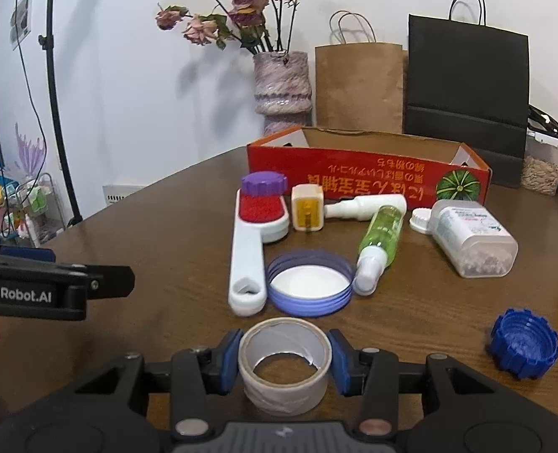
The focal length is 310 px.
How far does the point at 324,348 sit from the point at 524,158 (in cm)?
61.7

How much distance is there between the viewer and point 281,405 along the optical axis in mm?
110

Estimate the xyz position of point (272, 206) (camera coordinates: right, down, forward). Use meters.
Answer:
(-0.006, -0.020, 0.317)

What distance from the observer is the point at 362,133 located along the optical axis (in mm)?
566

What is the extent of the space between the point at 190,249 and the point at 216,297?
0.091 m

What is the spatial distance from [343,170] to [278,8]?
0.420 m

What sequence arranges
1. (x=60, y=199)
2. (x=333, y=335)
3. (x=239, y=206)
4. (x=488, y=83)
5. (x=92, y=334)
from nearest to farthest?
1. (x=333, y=335)
2. (x=92, y=334)
3. (x=239, y=206)
4. (x=488, y=83)
5. (x=60, y=199)

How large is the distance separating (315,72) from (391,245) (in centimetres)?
59.2

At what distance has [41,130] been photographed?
1.274 meters

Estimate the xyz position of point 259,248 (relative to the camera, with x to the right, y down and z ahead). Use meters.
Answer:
(-0.017, 0.019, 0.259)

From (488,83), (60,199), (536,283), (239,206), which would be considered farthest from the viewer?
(60,199)

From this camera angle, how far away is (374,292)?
22.8 centimetres

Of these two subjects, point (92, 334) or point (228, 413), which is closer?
point (228, 413)

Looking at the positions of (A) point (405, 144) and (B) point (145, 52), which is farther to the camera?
(B) point (145, 52)

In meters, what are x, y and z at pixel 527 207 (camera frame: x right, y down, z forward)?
(0.407, -0.045, 0.395)

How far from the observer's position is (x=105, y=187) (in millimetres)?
1206

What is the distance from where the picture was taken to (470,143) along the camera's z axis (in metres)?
0.507

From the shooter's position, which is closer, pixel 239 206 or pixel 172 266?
pixel 172 266

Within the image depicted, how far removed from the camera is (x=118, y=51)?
35.49 inches

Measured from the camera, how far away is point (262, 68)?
61.8cm

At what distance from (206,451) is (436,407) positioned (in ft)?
0.178

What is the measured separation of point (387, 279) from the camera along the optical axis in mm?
242

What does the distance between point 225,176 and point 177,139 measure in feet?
1.656
